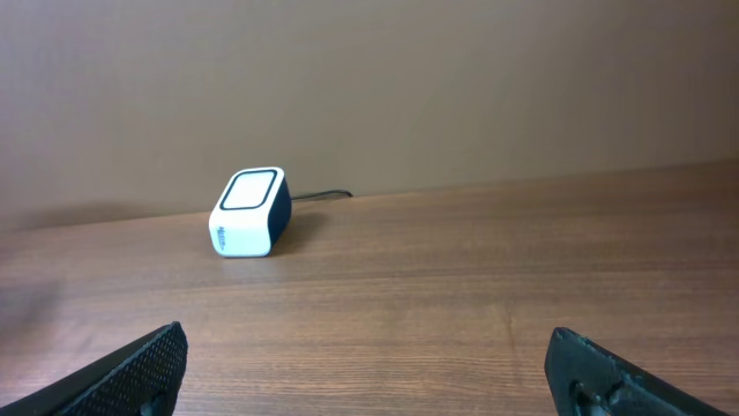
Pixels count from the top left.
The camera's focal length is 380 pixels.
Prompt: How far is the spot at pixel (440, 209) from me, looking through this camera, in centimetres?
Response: 55.6 cm.

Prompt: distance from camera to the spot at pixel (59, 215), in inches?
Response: 29.2 in.

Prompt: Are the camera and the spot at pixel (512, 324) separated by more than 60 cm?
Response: No.

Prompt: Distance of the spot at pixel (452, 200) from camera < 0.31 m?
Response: No.

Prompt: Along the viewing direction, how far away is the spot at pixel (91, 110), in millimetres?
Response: 628 mm.

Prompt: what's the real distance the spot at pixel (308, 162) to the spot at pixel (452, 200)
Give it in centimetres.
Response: 24.3 cm.

